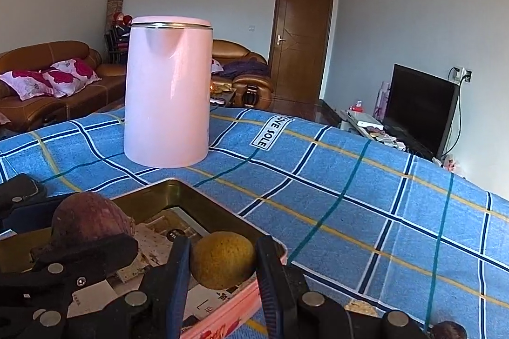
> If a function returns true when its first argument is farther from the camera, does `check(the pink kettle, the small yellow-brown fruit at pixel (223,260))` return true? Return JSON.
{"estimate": "yes"}
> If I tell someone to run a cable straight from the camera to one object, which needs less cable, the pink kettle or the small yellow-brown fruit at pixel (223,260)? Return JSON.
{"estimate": "the small yellow-brown fruit"}
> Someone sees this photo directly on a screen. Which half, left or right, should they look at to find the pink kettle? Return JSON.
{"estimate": "left"}
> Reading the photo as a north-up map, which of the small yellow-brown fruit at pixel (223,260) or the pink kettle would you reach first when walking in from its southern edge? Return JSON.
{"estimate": "the small yellow-brown fruit"}
